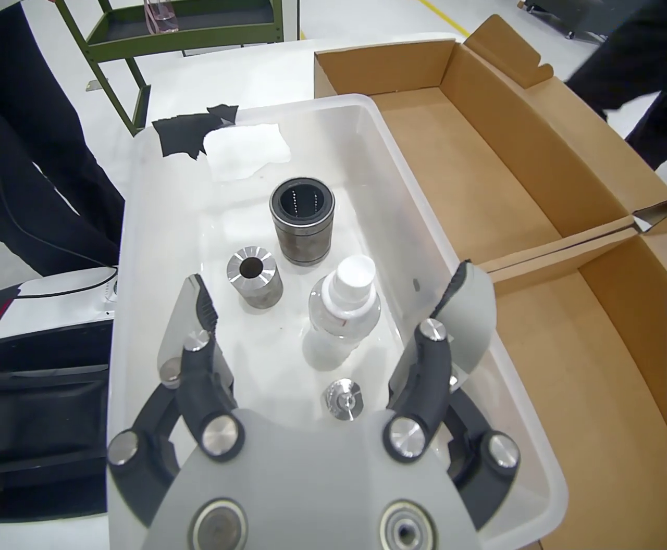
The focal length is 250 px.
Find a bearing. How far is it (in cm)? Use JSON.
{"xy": [303, 219], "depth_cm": 18.7}
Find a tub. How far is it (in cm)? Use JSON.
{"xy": [397, 158], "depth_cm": 17.9}
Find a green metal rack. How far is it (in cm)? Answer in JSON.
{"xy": [187, 32], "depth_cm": 74.8}
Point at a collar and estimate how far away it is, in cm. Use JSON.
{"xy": [255, 276], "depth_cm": 19.4}
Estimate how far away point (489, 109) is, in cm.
30.4
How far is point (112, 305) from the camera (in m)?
0.451
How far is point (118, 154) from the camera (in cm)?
114.6
